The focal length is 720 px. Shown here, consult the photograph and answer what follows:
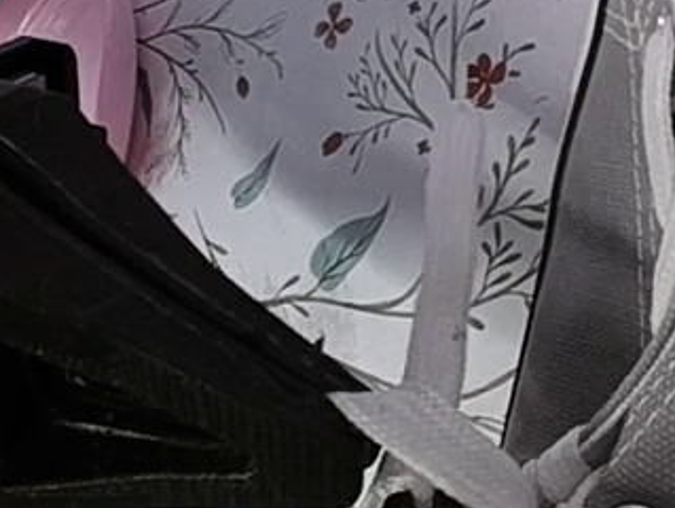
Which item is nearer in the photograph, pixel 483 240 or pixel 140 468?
pixel 140 468

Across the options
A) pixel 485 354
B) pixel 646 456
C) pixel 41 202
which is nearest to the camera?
pixel 646 456

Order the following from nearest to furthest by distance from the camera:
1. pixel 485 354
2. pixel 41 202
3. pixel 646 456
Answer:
pixel 646 456
pixel 41 202
pixel 485 354

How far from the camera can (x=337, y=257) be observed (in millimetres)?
194

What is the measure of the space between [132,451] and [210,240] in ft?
0.43

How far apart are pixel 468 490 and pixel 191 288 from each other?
45 mm

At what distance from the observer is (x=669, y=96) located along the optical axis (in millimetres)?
95

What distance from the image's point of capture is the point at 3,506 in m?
0.11

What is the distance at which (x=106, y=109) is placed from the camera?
0.825 feet

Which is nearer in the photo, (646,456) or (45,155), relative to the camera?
(646,456)

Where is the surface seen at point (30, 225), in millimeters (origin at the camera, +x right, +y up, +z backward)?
(-43, 3, -96)

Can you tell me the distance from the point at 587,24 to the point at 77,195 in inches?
4.41

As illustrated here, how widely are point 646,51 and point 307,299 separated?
12.1cm

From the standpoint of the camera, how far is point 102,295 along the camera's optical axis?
93 millimetres

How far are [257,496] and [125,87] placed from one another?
199 millimetres

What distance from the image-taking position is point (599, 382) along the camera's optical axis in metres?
0.11

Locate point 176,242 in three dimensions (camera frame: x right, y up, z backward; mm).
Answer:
(-24, 1, -105)

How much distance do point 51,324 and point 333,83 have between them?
13.2 centimetres

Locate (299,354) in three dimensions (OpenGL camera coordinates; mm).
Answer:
(-5, -14, -98)

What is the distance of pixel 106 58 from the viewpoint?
24.6 cm

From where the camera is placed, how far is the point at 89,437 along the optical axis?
4.41 inches

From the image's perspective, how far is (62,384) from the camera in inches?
4.49

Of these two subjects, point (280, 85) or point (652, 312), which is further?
point (280, 85)
